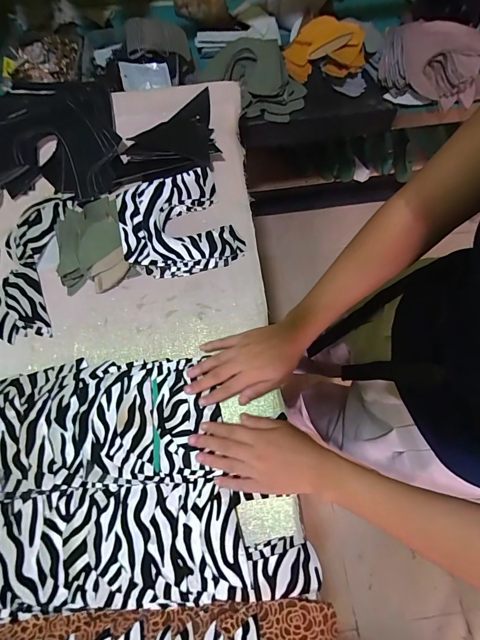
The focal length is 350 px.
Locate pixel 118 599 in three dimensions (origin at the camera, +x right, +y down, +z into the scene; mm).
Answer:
(-137, 314, 392)

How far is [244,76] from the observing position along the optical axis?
0.771m

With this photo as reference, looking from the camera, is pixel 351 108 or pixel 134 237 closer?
pixel 134 237

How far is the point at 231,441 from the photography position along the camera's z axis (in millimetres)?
407

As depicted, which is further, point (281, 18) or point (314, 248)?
point (314, 248)

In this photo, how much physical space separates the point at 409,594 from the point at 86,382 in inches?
46.95

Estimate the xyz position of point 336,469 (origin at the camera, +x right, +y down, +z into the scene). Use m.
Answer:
(0.100, 0.155, 0.361)

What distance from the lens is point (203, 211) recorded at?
55.4cm

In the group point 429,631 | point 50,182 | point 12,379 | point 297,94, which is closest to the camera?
point 12,379

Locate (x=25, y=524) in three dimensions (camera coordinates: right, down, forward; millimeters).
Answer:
(-254, 242, 412)

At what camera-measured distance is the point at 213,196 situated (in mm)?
555

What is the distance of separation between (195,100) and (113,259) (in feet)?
1.063

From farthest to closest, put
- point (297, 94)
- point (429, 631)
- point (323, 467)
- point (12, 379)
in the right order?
point (429, 631) > point (297, 94) > point (12, 379) > point (323, 467)

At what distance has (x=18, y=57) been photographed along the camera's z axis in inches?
28.46

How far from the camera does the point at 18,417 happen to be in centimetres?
44.8

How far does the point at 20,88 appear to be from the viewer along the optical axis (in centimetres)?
58.2

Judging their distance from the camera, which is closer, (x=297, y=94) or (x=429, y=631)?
(x=297, y=94)

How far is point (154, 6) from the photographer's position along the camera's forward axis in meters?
0.909

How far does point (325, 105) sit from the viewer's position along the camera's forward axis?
773 millimetres

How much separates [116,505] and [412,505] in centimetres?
32.8

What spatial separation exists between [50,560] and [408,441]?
447 millimetres

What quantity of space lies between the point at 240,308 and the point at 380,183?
117.9cm

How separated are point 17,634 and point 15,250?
0.484 metres
